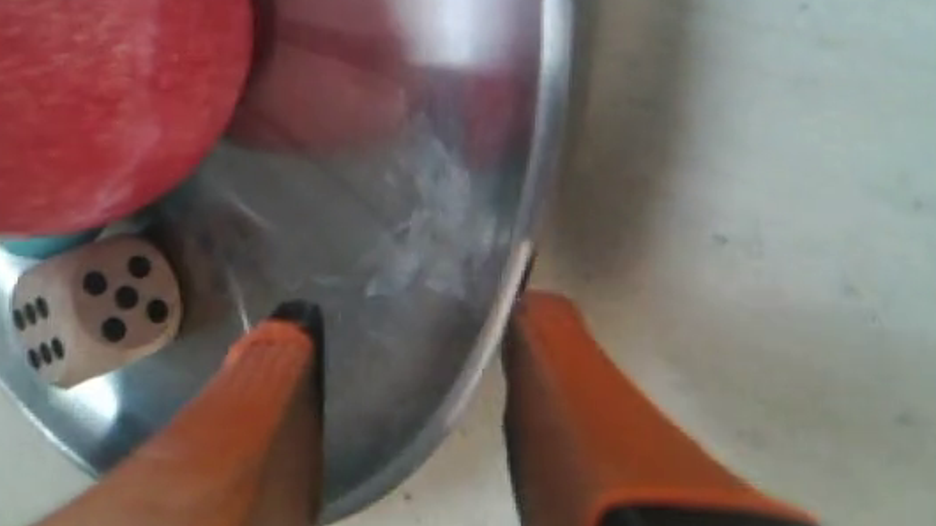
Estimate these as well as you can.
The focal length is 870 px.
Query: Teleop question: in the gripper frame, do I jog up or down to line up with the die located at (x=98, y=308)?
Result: down
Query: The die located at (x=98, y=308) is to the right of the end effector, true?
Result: no
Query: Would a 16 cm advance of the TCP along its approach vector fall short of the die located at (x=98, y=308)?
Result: no
